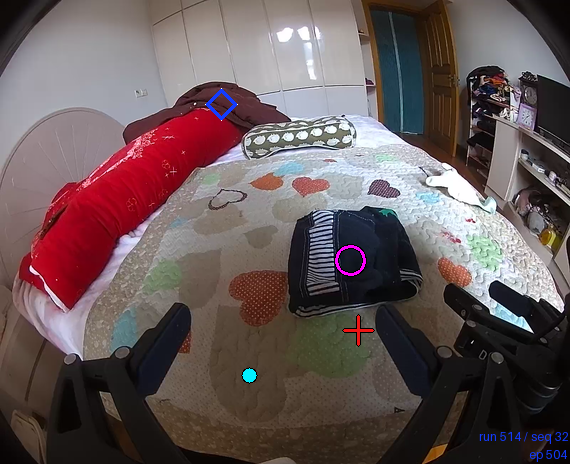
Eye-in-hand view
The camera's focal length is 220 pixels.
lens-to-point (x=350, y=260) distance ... 24.9 cm
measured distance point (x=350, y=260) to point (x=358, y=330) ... 8.3 cm
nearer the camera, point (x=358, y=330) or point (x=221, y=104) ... point (x=358, y=330)
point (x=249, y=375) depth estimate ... 20.7 cm
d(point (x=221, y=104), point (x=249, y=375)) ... 100.4 cm
